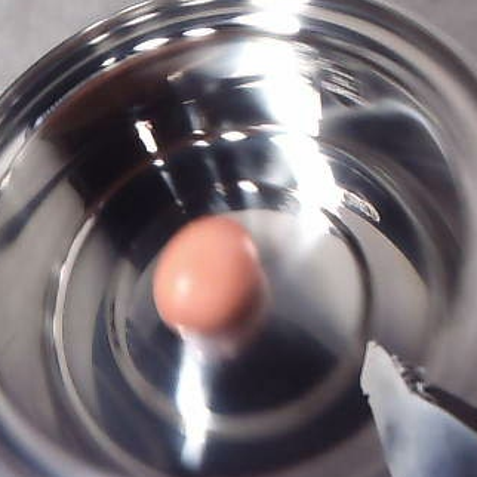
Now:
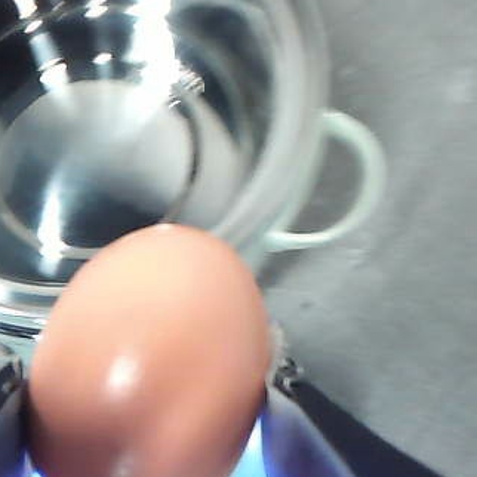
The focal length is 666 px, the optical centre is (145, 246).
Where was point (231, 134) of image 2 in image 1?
[418, 271]
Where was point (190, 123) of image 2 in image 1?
[361, 254]
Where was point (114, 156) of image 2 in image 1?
[267, 297]
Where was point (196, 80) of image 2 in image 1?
[367, 205]
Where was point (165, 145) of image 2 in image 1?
[331, 282]
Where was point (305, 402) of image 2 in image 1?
on the gripper
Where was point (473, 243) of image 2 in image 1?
out of view
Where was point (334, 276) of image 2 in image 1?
out of view
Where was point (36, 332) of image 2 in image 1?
out of view
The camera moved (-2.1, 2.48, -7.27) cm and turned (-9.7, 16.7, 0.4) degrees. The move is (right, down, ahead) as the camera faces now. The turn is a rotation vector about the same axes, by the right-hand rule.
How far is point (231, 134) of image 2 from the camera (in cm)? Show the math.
In image 1: (418, 271)
Lens distortion: small
Without the rotation = (418, 271) rotated by (9.7, -16.7, -0.4) degrees = (211, 158)
Parallax in y = 158 − 134 = 24 px
Pixels from centre = 158 − 246 = -88 px
Depth = (focal length × move down − pixels from centre × move ahead) ÷ parallax = (666 × 2.48 − (-88) × (-7.27)) ÷ 24 = (1651.68 − 639.76) ÷ 24 = 1011.92 ÷ 24 = 42.2 cm
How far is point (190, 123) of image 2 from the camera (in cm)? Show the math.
In image 1: (361, 254)
Lens distortion: small
Without the rotation = (361, 254) rotated by (9.7, -16.7, -0.4) degrees = (160, 141)
Parallax in x = 160 − 190 = -30 px
Pixels from centre = 160 − 145 = 15 px
Depth = (focal length × move right − pixels from centre × move ahead) ÷ parallax = (666 × (-2.1) − 15 × (-7.27)) ÷ (-30) = (-1398.6 − (-109.05)) ÷ (-30) = -1289.55 ÷ (-30) = 43.0 cm
